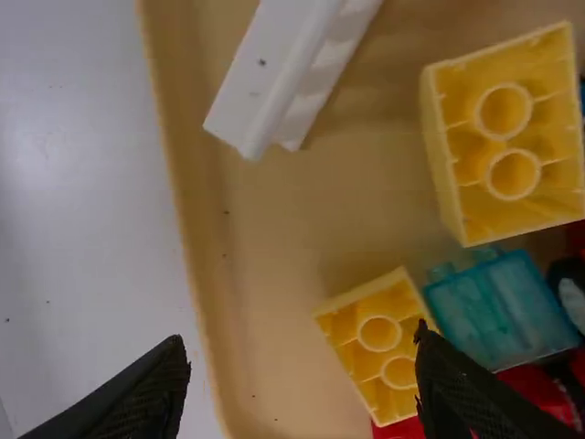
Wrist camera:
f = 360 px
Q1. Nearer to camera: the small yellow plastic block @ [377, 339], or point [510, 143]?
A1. Point [510, 143].

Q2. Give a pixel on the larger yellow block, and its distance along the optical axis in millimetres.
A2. [512, 128], 88 mm

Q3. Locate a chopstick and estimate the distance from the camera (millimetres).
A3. Not in the image.

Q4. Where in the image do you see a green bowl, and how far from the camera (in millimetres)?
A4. No green bowl in view.

